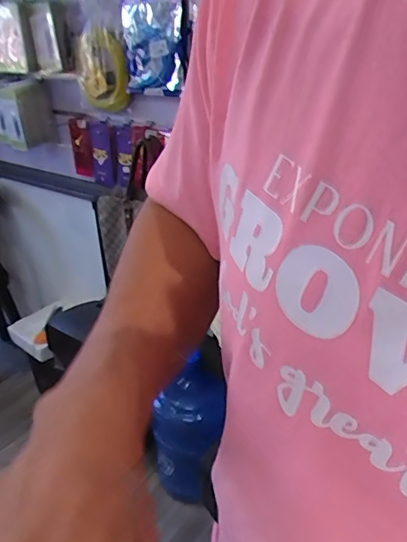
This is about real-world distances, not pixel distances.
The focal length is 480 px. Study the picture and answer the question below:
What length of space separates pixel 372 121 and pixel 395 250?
4.6cm

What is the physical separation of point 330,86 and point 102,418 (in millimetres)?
182

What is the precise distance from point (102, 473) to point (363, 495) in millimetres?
110

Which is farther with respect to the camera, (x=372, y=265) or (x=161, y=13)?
(x=161, y=13)

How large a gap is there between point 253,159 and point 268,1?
71 millimetres

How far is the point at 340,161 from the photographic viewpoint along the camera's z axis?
0.179 m

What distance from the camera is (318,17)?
0.196m

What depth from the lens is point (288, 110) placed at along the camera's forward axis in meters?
0.202

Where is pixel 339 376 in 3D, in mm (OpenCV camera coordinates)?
(52, 41, 186)

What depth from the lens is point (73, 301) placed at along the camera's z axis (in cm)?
177.3

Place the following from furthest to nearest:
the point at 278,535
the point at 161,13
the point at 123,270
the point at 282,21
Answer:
the point at 161,13
the point at 123,270
the point at 278,535
the point at 282,21

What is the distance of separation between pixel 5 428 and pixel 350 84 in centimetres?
180.0

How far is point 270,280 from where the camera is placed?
20.3 centimetres

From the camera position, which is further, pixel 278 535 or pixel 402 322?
pixel 278 535

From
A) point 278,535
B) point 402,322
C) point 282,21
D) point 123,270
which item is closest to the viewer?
point 402,322

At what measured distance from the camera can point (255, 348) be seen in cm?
22.0

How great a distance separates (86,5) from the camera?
1154mm

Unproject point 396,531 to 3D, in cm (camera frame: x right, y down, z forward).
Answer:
(7.4, 10.0, 18.6)

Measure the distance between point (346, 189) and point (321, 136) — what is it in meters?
0.025

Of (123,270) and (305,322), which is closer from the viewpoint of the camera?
(305,322)

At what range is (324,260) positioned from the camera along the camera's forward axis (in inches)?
7.20

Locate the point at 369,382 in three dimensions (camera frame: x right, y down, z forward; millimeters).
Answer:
(60, 41, 177)

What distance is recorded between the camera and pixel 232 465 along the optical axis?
27.2 cm
